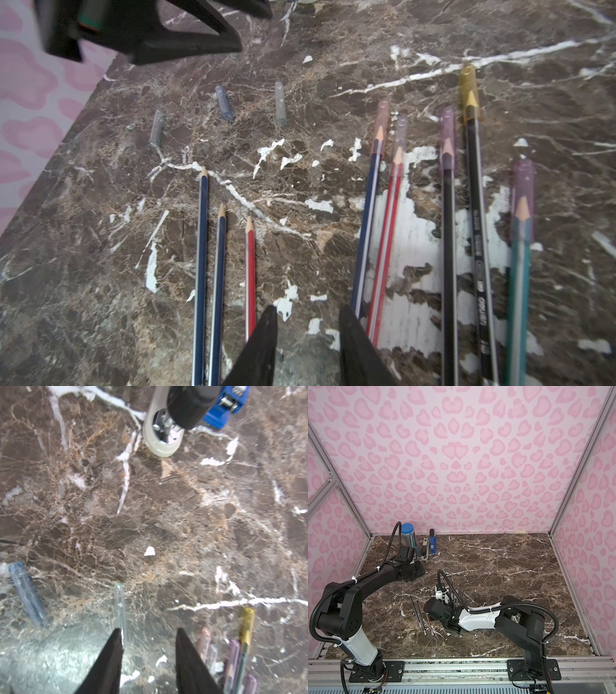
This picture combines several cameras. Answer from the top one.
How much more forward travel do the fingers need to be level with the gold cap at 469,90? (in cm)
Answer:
10.9 cm
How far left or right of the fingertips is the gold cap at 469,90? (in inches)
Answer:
4.6 in to the right
